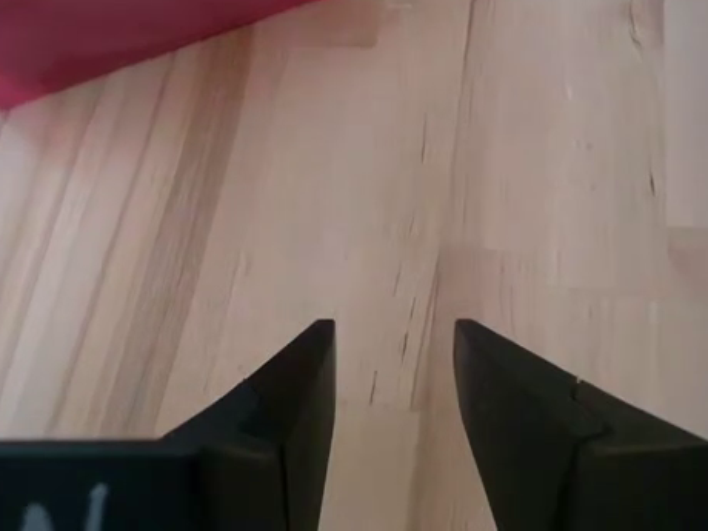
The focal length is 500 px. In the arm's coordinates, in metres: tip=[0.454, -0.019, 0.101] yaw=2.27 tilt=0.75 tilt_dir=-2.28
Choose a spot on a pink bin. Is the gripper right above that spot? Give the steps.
Pink bin: at (17, 45)
Spot straight below the gripper: (418, 403)
Offset right in the picture: about -0.192 m
Offset up in the picture: about 0.174 m
Picture right, in the arm's axes = (cos(yaw), sin(yaw)) = (cos(2.27), sin(2.27)) = (-0.644, 0.765)
Picture up, in the arm's axes = (-sin(yaw), cos(yaw)) = (-0.765, -0.644)
Move = offset right * picture right + offset up * picture up = -0.192 * (-0.644, 0.765) + 0.174 * (-0.765, -0.644) = (-0.009, -0.259) m
Goal = tip + move = (0.454, -0.019) + (-0.009, -0.259) = (0.445, -0.278) m
Distance to move = sqrt((-0.009)^2 + (-0.259)^2) = 0.259 m
Lined up (within 0.02 m)? 0.259 >= 0.02, so no
